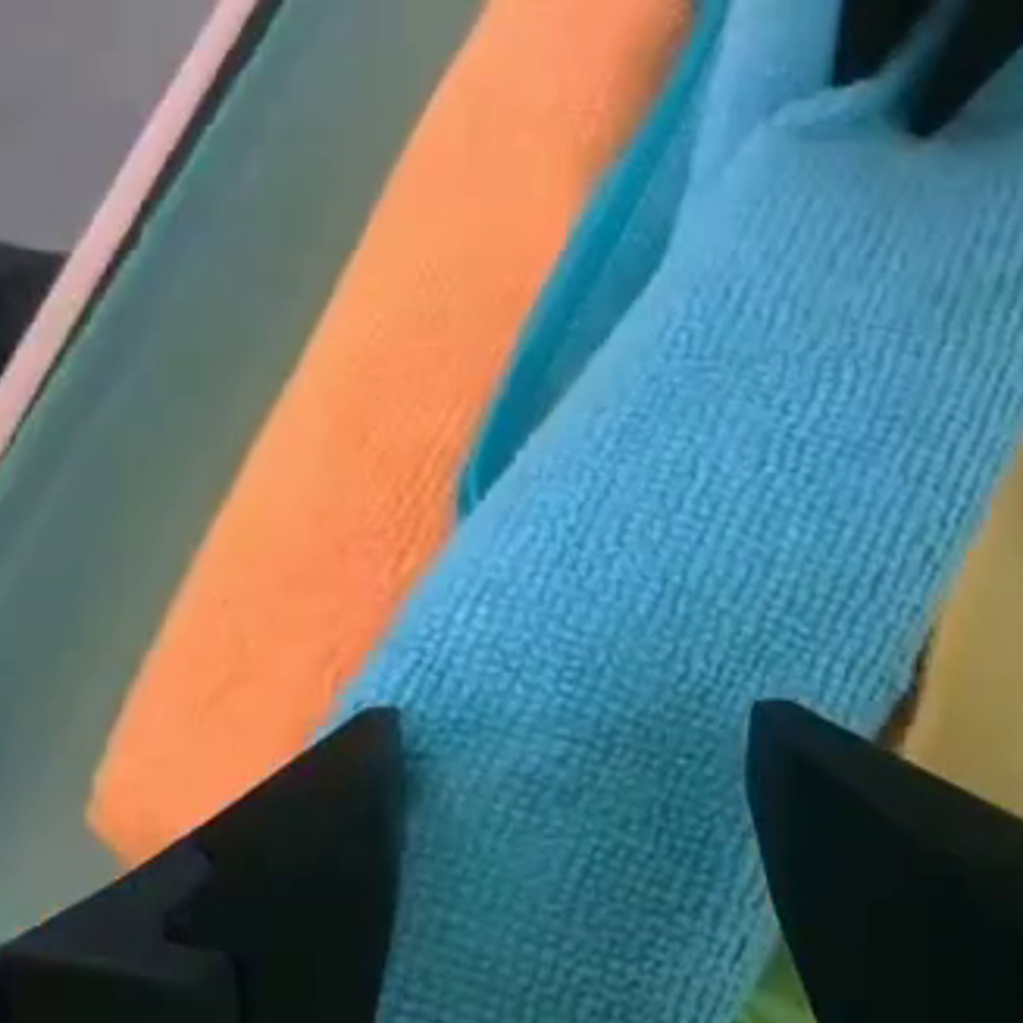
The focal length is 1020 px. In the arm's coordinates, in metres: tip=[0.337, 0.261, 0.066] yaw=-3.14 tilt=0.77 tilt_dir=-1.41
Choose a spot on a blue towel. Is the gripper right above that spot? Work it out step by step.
Blue towel: at (699, 561)
Going straight down, the gripper lands at: (569, 751)
Error right in the image ≈ 0.015 m
Error up in the image ≈ 0.022 m
Image right, in the arm's axes = (cos(yaw), sin(yaw)) = (cos(-3.14), sin(-3.14)) = (-1.000, -0.002)
Image up, in the arm's axes = (-sin(yaw), cos(yaw)) = (0.002, -1.000)
Move = error right · image right + error up · image up = 0.015 · (-1.000, -0.002) + 0.022 · (0.002, -1.000) = (-0.015, -0.022) m
Goal = tip + move = (0.337, 0.261) + (-0.015, -0.022) = (0.322, 0.239) m
Distance to move = √((-0.015)² + (-0.022)²) = 0.027 m
Lined up (within 0.02 m)? 0.027 ≥ 0.02, so no
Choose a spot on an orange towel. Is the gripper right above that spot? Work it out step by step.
Orange towel: at (330, 527)
Going straight down, the gripper lands at: (569, 751)
Error right in the image ≈ -0.038 m
Error up in the image ≈ 0.043 m
Image right, in the arm's axes = (cos(yaw), sin(yaw)) = (cos(-3.14), sin(-3.14)) = (-1.000, -0.002)
Image up, in the arm's axes = (-sin(yaw), cos(yaw)) = (0.002, -1.000)
Move = error right · image right + error up · image up = -0.038 · (-1.000, -0.002) + 0.043 · (0.002, -1.000) = (0.038, -0.043) m
Goal = tip + move = (0.337, 0.261) + (0.038, -0.043) = (0.375, 0.218) m
Distance to move = √(0.038² + (-0.043)²) = 0.057 m
Lined up (within 0.02 m)? 0.057 ≥ 0.02, so no
